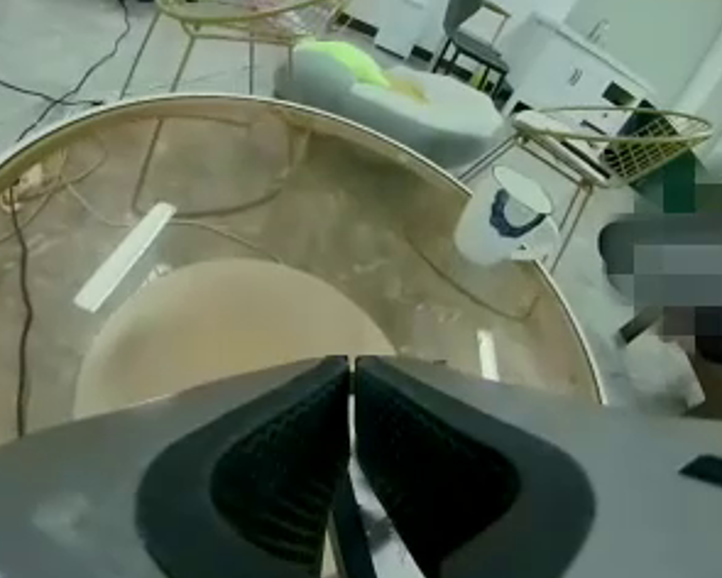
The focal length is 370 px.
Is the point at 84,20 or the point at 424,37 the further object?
the point at 424,37

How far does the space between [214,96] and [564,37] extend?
2627mm

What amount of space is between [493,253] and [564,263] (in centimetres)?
128.8

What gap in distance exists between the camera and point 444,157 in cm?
107.9

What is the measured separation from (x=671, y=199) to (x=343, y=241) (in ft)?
11.27

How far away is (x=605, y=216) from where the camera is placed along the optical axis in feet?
6.64

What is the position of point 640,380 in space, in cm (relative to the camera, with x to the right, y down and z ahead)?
(104.6, 40.4, 127.9)

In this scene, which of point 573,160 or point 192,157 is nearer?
point 192,157

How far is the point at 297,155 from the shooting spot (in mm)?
488

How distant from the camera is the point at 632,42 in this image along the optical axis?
7.357ft

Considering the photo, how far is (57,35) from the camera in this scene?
0.93 meters

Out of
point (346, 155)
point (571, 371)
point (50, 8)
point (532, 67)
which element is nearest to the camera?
point (571, 371)

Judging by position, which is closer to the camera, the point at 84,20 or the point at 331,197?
the point at 331,197

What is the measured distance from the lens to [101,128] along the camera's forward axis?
29.7cm

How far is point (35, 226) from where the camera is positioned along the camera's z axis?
0.904ft

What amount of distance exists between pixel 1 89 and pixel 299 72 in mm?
943

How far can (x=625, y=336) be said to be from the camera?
1357 millimetres

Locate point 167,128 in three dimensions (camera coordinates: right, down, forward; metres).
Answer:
(-0.228, -0.177, 0.370)

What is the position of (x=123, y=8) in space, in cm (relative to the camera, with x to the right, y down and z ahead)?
(-116.0, -127.2, 122.4)

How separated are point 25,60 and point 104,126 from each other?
1.13m

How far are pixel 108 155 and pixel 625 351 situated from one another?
5.552 ft

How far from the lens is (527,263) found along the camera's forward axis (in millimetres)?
451

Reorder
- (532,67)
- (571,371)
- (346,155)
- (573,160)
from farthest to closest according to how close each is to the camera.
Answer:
(532,67)
(573,160)
(346,155)
(571,371)
